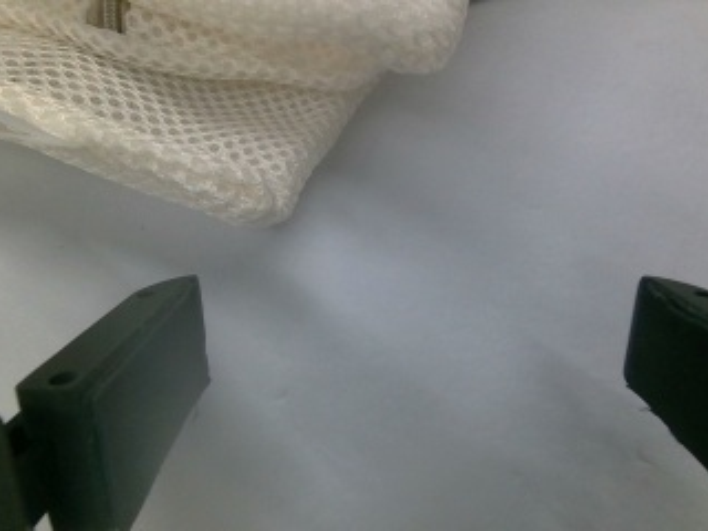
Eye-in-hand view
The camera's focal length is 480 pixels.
1. Point (14, 341): more than 20 cm from the lens or not?
(1) Yes
(2) No
(2) No
2. Point (372, 410) from point (255, 127), distance?
(1) 32 cm
(2) 62 cm
(3) 16 cm
(4) 8 cm
(4) 8 cm
3. Depth of point (372, 410) from the viewer?
(1) 12 cm
(2) 7 cm
(1) 12 cm
